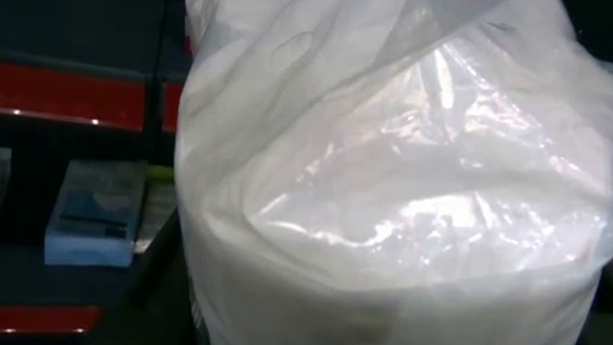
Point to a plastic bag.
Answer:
[409, 201]

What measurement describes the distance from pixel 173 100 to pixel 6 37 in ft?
0.427

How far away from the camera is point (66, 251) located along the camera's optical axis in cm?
68.1

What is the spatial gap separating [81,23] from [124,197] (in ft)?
1.289

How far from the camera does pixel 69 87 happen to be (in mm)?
370

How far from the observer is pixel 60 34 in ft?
1.267

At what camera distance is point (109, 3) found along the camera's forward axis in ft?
1.421

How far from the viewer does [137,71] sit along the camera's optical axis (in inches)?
14.96

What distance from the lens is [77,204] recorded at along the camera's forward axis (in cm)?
71.6

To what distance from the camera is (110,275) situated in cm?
69.9

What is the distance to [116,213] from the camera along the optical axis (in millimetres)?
725

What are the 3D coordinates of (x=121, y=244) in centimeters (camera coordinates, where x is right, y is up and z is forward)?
(-27.1, -10.6, 69.5)

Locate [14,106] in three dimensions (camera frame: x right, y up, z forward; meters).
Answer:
(-0.222, 0.050, 0.365)

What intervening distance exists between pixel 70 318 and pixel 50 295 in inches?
1.67
